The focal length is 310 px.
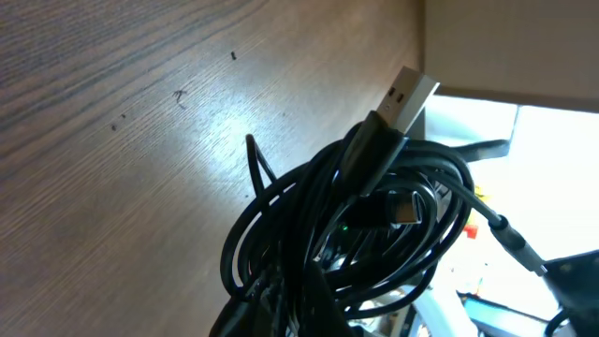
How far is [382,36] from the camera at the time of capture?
1.728 ft

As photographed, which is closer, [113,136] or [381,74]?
[113,136]

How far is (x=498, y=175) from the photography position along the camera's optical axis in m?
2.763

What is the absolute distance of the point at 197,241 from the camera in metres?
0.281

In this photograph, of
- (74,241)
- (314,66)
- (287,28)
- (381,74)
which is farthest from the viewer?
(381,74)

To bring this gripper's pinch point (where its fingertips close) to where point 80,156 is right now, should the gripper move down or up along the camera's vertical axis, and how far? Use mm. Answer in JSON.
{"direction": "up", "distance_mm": 41}

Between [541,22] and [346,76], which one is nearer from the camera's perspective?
[346,76]

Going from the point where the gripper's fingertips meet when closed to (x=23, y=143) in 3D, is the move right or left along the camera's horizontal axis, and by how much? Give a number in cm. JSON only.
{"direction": "left", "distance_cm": 15.1}

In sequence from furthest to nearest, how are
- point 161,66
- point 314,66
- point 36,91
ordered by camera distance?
point 314,66 → point 161,66 → point 36,91

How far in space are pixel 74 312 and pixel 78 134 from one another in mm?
121

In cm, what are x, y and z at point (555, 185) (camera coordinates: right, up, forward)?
(213.3, -14.1, 251.5)

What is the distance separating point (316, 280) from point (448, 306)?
1.492ft

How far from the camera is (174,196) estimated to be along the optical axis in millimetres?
251

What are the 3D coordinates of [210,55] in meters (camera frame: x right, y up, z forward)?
(-0.075, 0.094, 0.251)

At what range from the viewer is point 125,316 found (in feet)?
0.775

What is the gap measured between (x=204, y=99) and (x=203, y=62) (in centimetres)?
3.0

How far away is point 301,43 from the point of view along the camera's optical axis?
0.348 m

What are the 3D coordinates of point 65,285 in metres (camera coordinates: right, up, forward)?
(-0.154, -0.076, 0.196)

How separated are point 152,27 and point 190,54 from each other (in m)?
0.034

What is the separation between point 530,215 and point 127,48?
11.521 feet

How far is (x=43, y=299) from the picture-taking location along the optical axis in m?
0.188

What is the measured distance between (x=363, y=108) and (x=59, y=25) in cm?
43.3

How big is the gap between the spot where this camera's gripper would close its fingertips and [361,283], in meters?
0.046

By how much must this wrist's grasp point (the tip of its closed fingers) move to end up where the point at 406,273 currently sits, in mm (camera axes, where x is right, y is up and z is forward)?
(47, -12, 36)

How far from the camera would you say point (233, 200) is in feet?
1.014

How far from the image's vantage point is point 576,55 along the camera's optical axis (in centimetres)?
59.2

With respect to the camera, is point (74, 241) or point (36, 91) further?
point (74, 241)
